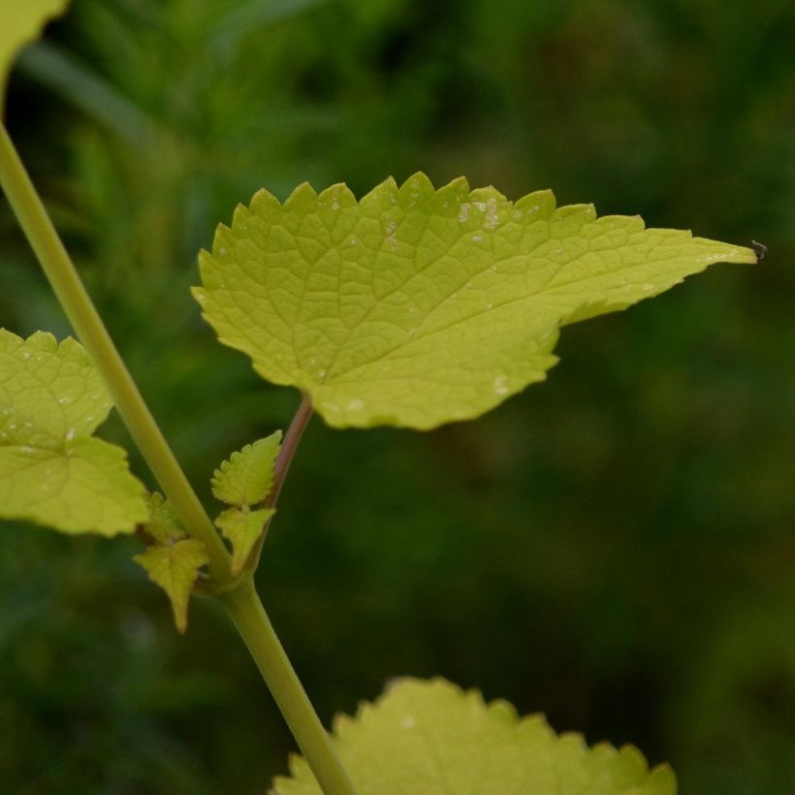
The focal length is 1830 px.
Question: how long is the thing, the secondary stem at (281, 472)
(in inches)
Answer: About 0.8 inches.

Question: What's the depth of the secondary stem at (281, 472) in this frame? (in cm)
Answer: About 19.3 centimetres.

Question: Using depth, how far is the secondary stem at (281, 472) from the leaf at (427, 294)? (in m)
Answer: About 0.024 metres.

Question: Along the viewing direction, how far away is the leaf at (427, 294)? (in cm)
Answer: About 19.4 centimetres.

